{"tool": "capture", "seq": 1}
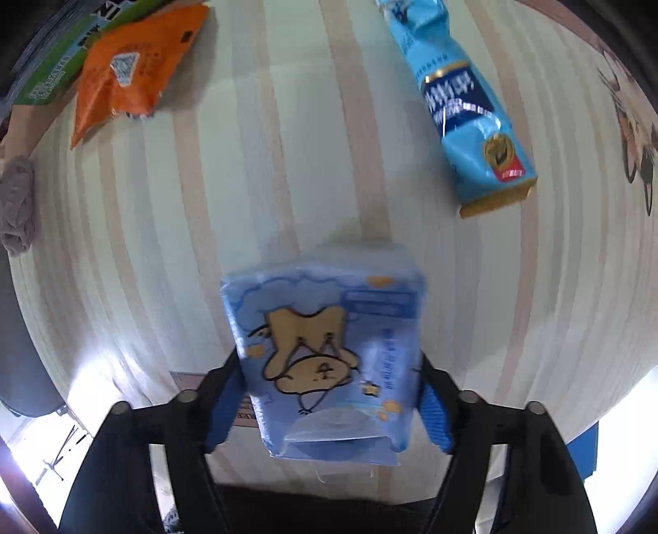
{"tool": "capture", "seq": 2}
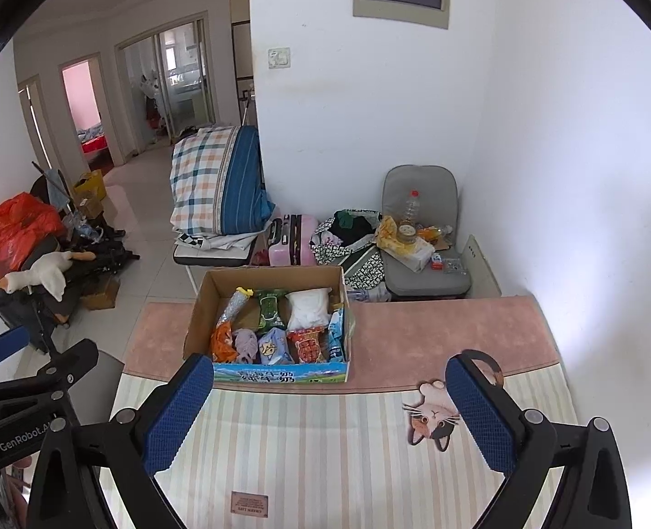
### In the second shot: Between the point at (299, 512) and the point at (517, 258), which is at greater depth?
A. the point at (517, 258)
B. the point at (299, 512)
A

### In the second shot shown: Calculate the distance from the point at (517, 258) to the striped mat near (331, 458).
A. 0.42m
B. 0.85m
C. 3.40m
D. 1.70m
B

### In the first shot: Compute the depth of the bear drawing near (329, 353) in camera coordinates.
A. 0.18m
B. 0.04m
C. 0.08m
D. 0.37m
C

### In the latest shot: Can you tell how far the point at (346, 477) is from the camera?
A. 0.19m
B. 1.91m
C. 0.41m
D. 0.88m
C

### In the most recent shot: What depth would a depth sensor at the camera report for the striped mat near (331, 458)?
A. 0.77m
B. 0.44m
B

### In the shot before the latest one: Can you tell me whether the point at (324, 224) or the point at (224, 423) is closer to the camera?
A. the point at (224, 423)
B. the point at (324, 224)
A

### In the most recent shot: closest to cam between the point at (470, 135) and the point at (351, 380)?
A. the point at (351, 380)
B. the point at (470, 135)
A

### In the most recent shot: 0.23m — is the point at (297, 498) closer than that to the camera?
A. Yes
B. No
B

